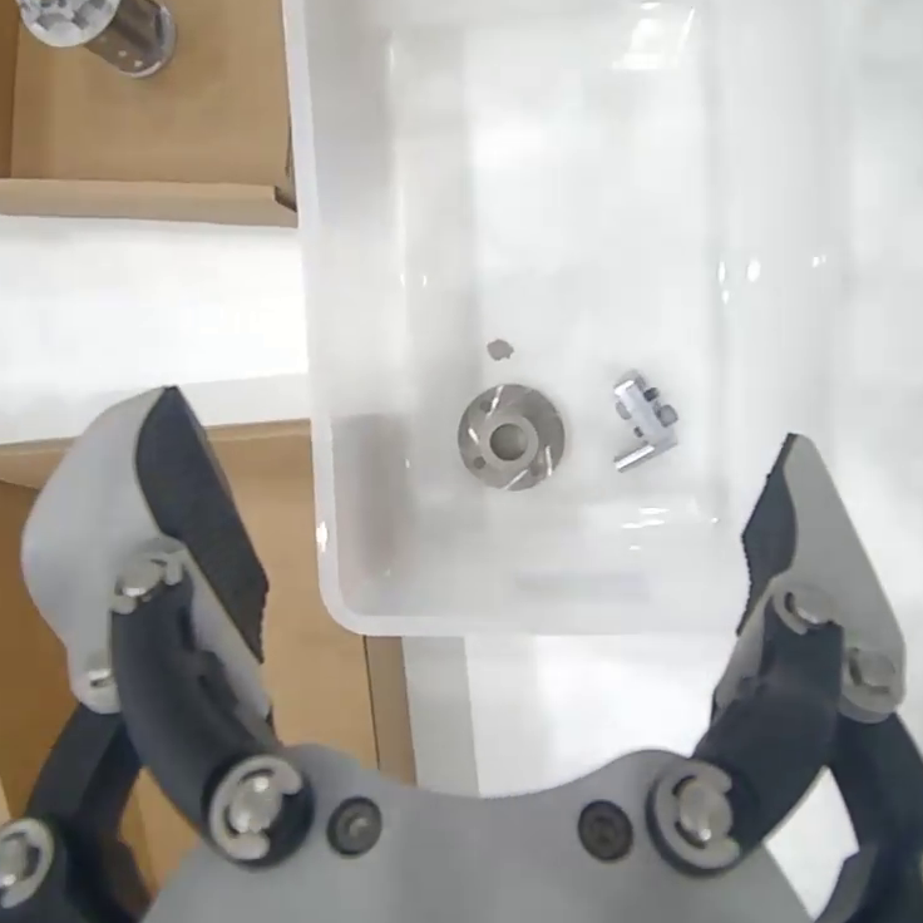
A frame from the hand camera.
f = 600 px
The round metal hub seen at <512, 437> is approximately 56 mm in width.
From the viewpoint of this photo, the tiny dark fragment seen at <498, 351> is 314 mm away.
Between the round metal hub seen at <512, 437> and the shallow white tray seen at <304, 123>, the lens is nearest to the shallow white tray.
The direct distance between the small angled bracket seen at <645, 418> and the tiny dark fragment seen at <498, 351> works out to 82 mm.
